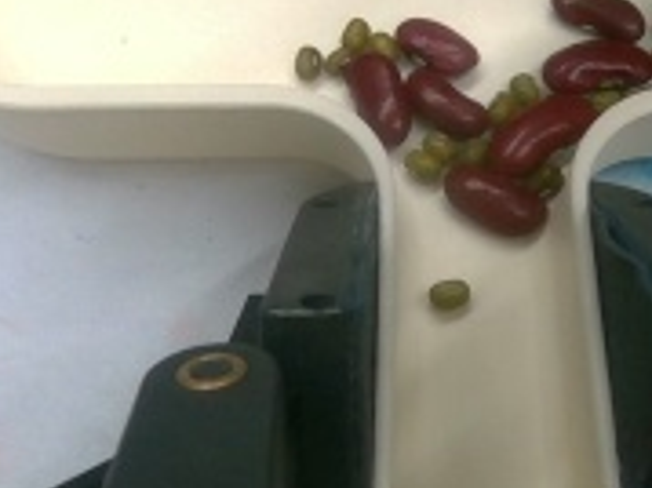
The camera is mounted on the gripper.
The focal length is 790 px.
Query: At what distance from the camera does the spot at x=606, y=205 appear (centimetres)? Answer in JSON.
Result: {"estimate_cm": 9.4}
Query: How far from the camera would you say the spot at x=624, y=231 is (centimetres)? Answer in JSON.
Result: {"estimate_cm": 8.7}
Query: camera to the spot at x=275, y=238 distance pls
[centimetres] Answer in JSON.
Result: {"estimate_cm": 12.1}
